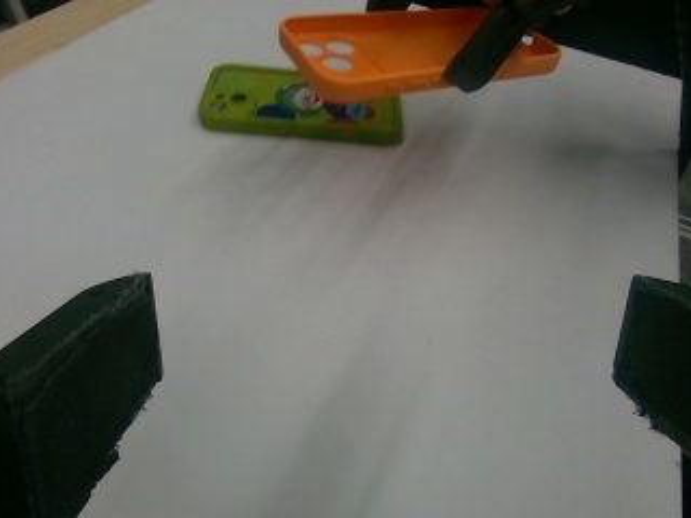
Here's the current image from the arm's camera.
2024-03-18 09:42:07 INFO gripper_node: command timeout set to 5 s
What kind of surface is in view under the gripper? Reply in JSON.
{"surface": "smooth white tabletop"}

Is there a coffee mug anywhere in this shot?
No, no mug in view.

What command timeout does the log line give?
The command timeout is set to 5 s.

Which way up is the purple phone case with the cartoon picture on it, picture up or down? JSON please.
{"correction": "the case with the cartoon picture is green, not purple", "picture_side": "up"}

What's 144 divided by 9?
144 divided by 9 is 16.

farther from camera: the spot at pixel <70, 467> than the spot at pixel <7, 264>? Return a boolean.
False

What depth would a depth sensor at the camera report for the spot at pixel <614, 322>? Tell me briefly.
Roughly 270mm.

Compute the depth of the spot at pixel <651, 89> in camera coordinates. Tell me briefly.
About 449mm.

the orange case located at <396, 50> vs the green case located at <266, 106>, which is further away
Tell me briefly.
That would be the green case.

